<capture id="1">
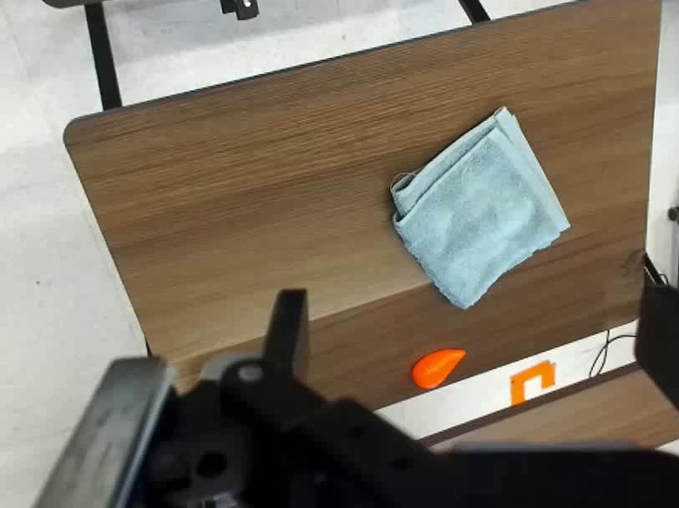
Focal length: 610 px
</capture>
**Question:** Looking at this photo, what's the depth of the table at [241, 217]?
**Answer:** approx. 0.639 m

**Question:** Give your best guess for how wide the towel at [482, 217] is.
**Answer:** approx. 0.176 m

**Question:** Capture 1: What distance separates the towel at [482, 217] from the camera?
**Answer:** approx. 0.704 m

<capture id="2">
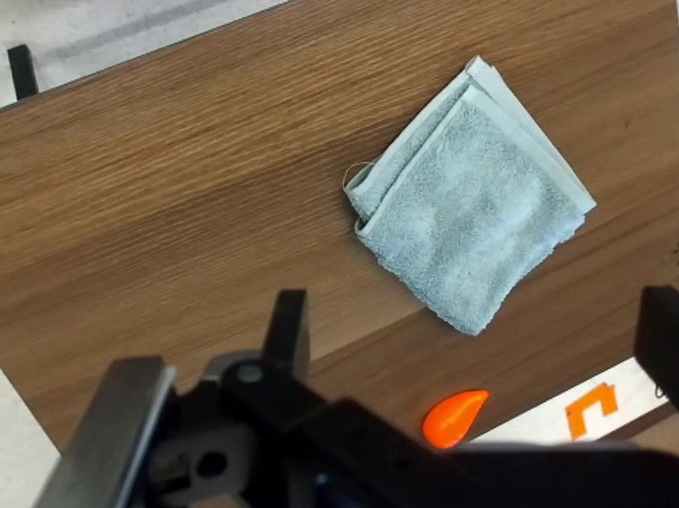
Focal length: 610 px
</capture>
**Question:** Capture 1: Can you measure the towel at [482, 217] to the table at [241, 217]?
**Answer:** approx. 0.270 m

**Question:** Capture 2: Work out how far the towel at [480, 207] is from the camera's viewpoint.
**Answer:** approx. 0.533 m

